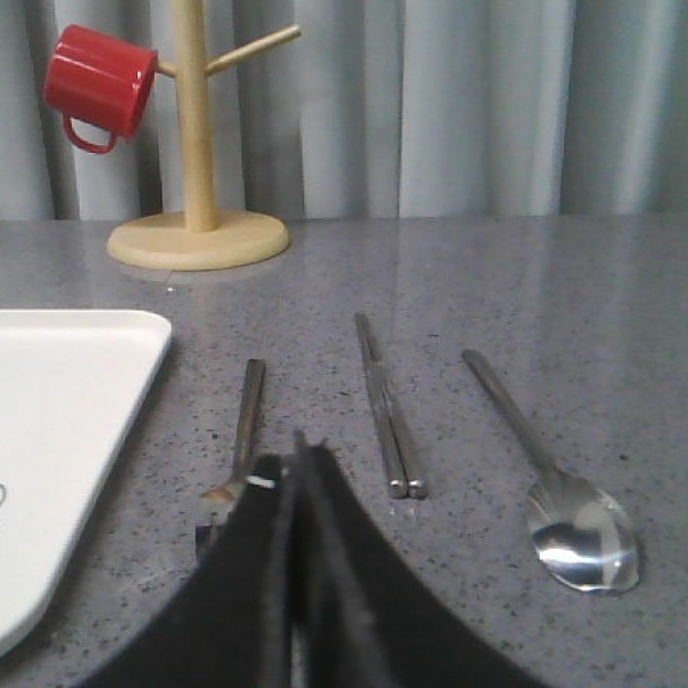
If you widened the canvas to add room next to the fork at column 245, row 430 on the side away from the spoon at column 555, row 482, which edge would you extend, left or right? Answer: Left
If the spoon at column 555, row 482 and the fork at column 245, row 430 swapped places, would the spoon at column 555, row 482 end up farther left in the picture? Answer: Yes
